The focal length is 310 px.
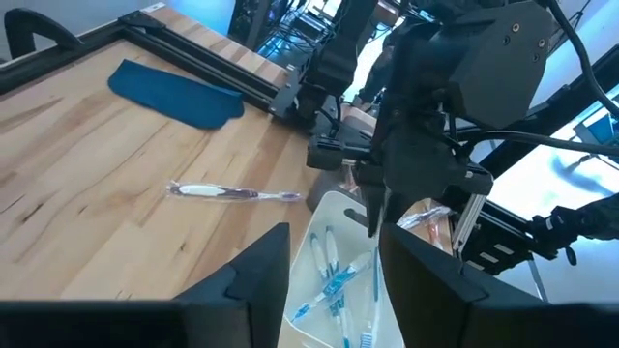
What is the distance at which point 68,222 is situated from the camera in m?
0.340

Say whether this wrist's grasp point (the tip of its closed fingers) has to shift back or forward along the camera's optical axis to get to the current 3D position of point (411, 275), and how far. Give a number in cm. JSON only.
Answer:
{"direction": "back", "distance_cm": 3.0}

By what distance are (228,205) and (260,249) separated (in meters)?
0.376

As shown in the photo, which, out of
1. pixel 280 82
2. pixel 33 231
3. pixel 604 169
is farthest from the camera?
pixel 604 169

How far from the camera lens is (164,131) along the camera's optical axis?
0.478 meters

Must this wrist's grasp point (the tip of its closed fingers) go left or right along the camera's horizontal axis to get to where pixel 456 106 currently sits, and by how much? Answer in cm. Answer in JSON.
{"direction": "right", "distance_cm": 8.7}

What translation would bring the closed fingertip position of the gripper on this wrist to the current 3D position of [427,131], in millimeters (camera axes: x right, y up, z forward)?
(87, 57, 152)

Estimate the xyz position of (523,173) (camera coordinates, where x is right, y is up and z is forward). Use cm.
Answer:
(211.3, 3.5, 309.2)

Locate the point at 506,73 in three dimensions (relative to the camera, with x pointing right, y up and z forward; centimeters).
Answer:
(12.8, 6.8, 20.3)

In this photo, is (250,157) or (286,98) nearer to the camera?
(250,157)

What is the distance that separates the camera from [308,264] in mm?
429

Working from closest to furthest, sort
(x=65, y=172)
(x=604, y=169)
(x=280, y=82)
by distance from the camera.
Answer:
(x=65, y=172) < (x=280, y=82) < (x=604, y=169)

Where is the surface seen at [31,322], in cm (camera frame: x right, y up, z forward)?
(-3.1, -1.6, 3.4)

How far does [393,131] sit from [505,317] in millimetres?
232

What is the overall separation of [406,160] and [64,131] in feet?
1.422

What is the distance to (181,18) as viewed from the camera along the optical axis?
2.268 ft

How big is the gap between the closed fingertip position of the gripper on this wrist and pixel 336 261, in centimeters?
33.7

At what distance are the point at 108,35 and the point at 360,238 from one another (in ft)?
1.796

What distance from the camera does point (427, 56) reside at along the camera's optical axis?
0.243 meters

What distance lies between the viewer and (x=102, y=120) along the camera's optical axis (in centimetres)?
44.2

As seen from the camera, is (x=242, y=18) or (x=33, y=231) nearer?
(x=33, y=231)

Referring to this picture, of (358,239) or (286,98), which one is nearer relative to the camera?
(358,239)

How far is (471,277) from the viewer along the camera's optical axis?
6.7cm

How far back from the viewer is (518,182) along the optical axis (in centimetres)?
292.5

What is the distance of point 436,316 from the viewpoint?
0.068 metres

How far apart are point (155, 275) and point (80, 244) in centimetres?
8.4

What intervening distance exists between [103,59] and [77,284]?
38.8 centimetres
